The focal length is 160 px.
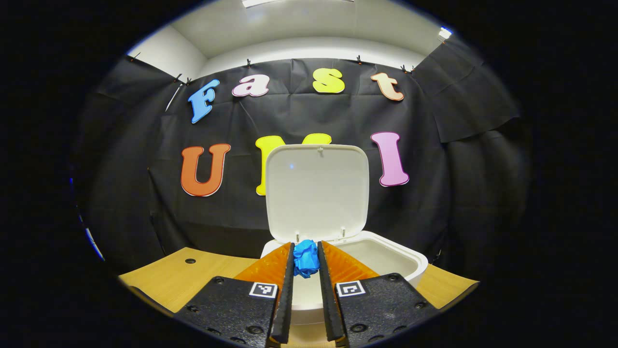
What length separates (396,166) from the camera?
0.643 m

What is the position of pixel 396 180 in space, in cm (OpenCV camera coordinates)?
(41.6, 1.2, 64.0)

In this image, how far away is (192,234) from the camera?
0.542 metres

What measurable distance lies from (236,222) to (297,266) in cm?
56.9

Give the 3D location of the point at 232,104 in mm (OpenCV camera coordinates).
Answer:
(-396, -442, 661)

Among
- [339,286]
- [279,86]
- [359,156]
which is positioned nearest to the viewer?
[339,286]

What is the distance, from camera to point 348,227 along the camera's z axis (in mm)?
264

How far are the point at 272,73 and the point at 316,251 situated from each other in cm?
99.2

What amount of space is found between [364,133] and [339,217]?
56.8 cm

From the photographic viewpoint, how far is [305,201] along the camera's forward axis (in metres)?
0.252

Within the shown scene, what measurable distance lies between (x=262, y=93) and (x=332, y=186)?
743 millimetres

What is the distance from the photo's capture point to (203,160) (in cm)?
61.6

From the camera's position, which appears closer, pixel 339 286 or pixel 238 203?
pixel 339 286

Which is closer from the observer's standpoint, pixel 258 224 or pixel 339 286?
pixel 339 286

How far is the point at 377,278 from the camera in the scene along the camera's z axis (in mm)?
64

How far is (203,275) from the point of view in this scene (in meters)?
0.346

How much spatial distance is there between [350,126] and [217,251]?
3.038 ft

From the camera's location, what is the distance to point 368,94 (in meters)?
0.698

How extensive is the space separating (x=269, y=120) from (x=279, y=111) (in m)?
0.074

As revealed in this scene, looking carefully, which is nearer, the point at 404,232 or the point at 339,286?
the point at 339,286

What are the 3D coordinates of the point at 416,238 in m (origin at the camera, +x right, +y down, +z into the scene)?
(0.567, 0.355, 0.602)

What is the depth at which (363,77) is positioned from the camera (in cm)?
71.3

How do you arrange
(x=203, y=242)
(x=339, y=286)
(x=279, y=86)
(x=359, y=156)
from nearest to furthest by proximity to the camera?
(x=339, y=286), (x=359, y=156), (x=203, y=242), (x=279, y=86)
